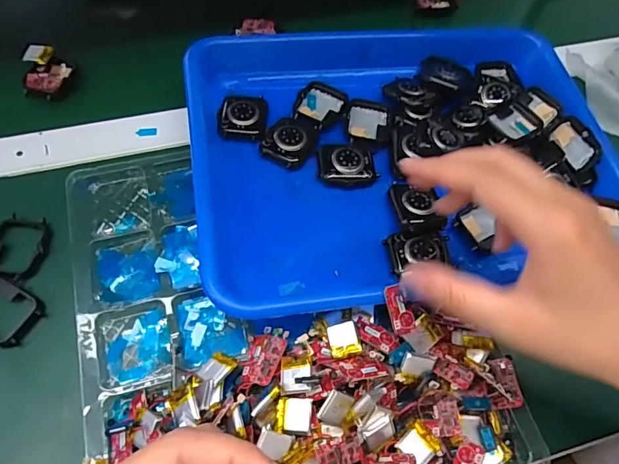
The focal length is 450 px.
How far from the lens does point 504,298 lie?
8.56 inches

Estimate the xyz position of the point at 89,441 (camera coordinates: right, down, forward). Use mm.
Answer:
(-126, 120, 253)

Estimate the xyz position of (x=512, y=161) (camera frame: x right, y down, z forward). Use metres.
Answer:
(0.101, -0.035, 0.227)

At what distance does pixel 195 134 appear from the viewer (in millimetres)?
316

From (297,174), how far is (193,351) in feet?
0.473

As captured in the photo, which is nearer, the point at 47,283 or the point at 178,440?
the point at 178,440

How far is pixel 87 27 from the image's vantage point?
3.093 ft

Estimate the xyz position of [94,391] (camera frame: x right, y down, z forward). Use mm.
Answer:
(-130, 96, 268)

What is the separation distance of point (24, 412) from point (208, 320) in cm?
12.1

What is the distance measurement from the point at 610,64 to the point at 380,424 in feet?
1.310

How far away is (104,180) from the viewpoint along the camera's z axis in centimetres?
33.4

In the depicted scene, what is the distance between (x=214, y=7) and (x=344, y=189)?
858 millimetres

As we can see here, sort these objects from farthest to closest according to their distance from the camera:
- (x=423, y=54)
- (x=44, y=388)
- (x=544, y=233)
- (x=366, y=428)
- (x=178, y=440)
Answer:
(x=423, y=54) → (x=44, y=388) → (x=366, y=428) → (x=544, y=233) → (x=178, y=440)

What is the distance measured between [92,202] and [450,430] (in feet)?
0.946

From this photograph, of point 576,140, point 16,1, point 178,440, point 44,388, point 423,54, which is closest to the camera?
point 178,440

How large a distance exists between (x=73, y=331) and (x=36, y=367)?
3.5 cm

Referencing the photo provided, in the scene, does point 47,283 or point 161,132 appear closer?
point 47,283

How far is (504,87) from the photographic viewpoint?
384mm

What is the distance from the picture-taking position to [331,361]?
274mm

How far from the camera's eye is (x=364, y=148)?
1.136ft

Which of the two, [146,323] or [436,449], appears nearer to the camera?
[436,449]

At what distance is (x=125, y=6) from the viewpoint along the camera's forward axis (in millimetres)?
958

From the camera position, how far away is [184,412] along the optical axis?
0.242 metres
